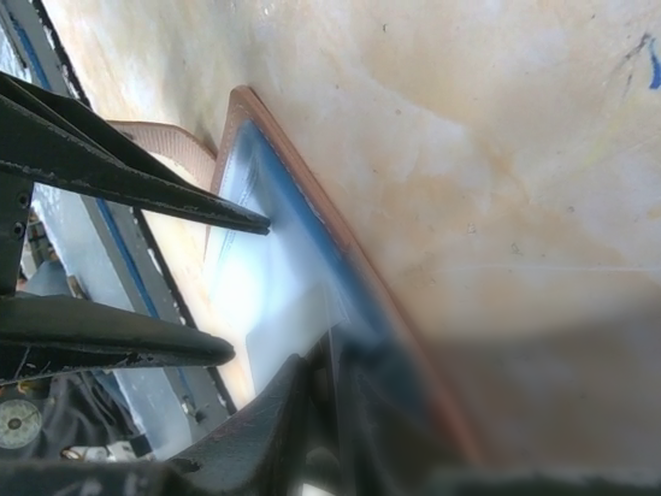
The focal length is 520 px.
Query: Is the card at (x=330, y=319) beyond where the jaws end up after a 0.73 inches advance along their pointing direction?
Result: no
